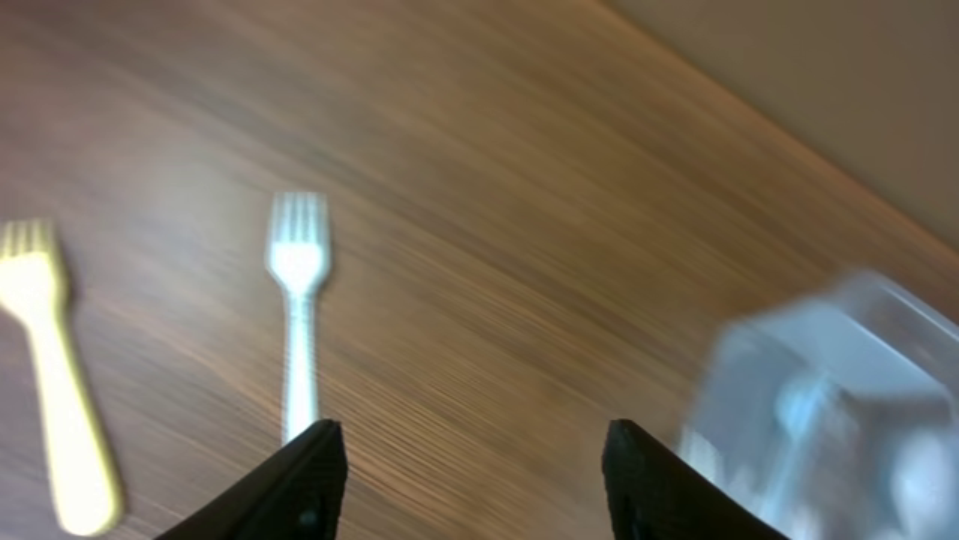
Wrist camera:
If I want to set a napkin beside the white fork near [297, 246] on the side facing the pale yellow fork near [84, 486], which side of the white fork near [297, 246] is that in the image, right or left?
left

If the goal is to get the white fork near [297, 246] nearer the photo's vertical midline, should I tap its right or left side?
left

